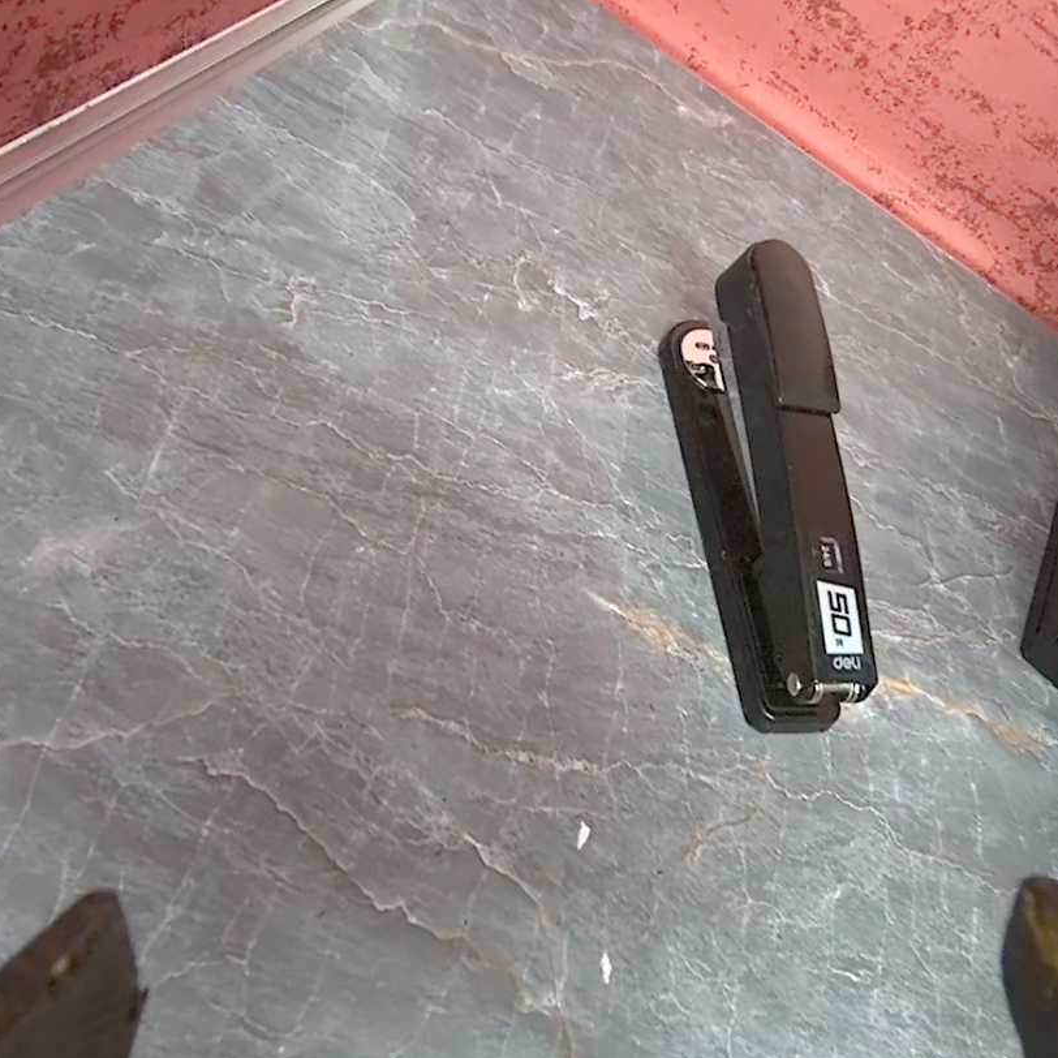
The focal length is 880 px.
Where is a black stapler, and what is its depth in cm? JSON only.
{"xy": [782, 494], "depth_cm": 27.0}
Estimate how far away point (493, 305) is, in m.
0.324
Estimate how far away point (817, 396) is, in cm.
28.3
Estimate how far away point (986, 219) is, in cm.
49.6
